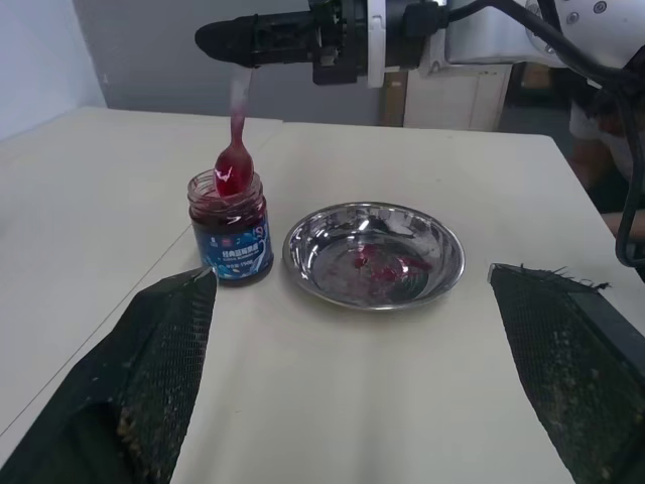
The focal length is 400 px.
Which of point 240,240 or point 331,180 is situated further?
point 331,180

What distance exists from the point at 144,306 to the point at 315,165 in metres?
0.43

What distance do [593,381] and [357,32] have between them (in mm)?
225

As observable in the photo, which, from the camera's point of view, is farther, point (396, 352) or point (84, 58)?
point (84, 58)

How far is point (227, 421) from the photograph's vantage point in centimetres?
22.4

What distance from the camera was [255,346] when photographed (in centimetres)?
26.8

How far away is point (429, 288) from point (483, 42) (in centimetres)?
16.7

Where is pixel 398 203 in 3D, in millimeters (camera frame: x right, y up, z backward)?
(78, 42, -415)

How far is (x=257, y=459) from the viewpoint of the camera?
207mm

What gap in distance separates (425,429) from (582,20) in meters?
0.24

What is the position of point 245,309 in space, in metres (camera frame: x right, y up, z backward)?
(-0.058, -0.049, -0.296)

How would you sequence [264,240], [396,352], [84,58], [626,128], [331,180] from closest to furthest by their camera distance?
[626,128] < [396,352] < [264,240] < [331,180] < [84,58]

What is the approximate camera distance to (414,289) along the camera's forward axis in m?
0.30

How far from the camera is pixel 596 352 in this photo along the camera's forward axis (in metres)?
0.06

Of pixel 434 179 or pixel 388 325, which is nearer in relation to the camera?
pixel 388 325

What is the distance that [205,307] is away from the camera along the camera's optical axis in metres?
0.09

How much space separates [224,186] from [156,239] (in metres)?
0.14

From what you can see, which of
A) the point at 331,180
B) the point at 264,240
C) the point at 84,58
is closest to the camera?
the point at 264,240

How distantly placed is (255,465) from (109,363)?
0.17 metres

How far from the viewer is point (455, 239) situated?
0.32 m

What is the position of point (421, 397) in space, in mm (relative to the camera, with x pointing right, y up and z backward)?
(58, -91, -234)

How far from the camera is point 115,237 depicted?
375 millimetres

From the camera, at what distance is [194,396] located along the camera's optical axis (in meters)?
0.08
